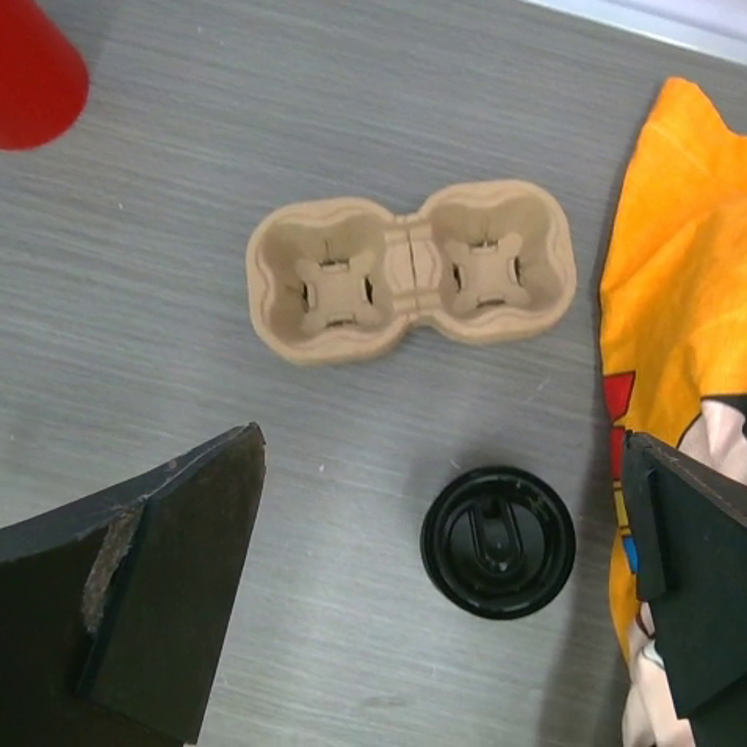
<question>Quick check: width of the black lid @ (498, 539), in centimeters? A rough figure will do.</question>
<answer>9</answer>
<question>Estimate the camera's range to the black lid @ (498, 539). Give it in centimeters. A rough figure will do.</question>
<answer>38</answer>
